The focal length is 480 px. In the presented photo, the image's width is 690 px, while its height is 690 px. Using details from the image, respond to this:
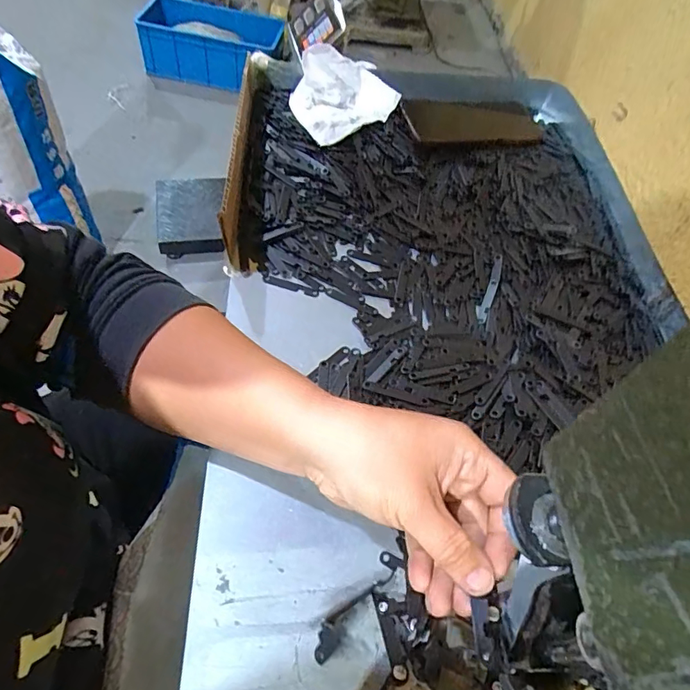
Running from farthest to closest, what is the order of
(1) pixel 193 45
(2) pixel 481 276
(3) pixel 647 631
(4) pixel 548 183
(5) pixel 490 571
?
(1) pixel 193 45 → (4) pixel 548 183 → (2) pixel 481 276 → (5) pixel 490 571 → (3) pixel 647 631

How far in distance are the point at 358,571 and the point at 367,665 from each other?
0.050 m

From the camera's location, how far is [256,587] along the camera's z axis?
11.71 inches

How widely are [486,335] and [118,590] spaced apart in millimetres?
360

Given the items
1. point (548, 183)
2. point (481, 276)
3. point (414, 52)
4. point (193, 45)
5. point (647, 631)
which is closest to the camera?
point (647, 631)

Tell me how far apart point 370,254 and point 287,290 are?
0.304ft

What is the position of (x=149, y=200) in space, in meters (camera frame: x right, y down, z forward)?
(-0.627, -0.464, 1.552)

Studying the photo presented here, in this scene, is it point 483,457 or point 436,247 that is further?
point 436,247

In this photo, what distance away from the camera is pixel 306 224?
1.557ft

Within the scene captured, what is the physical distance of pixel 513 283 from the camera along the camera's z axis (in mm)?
462

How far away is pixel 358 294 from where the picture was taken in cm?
43.7

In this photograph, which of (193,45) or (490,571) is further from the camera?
(193,45)

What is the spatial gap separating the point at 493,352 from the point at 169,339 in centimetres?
25.5

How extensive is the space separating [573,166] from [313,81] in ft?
1.020

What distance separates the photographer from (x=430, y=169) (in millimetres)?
539

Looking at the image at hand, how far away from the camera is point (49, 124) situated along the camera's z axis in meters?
1.151

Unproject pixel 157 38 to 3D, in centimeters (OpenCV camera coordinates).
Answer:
(-75.2, -123.0, 193.9)

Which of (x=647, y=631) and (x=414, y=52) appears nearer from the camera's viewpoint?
(x=647, y=631)

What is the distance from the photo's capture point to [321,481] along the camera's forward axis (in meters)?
0.266

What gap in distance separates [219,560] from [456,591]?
0.147 m

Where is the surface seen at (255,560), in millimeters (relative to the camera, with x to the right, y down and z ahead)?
(-57, 136, 306)

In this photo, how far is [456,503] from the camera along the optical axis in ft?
0.870

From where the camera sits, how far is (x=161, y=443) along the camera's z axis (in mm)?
482
